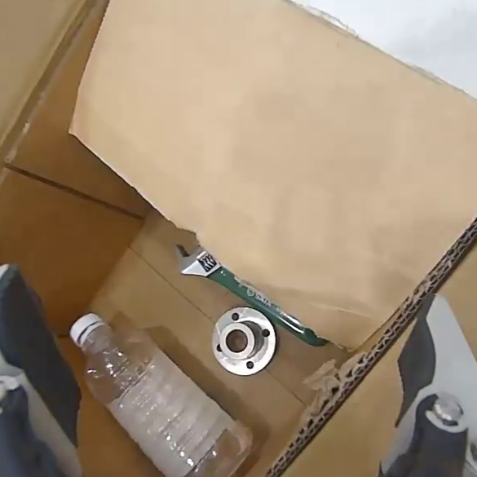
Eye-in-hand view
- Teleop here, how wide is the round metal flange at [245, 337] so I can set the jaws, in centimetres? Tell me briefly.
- Best guess: 5 centimetres.
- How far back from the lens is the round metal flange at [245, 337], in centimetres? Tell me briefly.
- That's 33 centimetres.
